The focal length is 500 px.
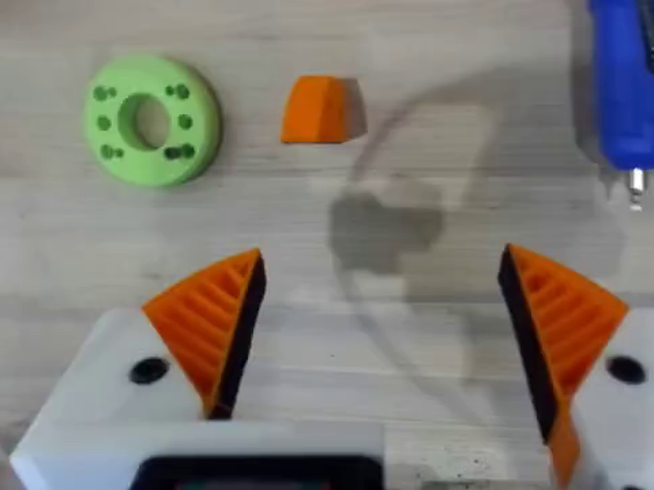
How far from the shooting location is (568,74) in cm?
30.0

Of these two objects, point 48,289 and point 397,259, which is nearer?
point 397,259

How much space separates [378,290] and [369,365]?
0.193 ft

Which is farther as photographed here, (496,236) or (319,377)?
(319,377)

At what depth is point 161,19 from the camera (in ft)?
1.135

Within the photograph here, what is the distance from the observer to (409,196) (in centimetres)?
33.6

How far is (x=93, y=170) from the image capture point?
379 millimetres

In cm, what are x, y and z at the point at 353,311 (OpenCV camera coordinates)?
(2.0, 4.8, 36.2)

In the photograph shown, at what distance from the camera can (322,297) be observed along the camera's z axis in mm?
364

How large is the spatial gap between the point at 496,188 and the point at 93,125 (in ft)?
0.897

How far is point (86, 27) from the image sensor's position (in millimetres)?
358

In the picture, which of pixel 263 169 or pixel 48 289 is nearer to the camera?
pixel 263 169

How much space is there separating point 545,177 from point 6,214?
0.395 meters

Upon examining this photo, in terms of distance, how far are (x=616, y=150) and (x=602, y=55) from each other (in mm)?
54

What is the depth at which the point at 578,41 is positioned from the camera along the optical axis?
29.5 centimetres

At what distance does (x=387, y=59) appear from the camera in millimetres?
321

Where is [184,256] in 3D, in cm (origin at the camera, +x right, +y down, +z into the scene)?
(-10.4, 0.8, 37.9)

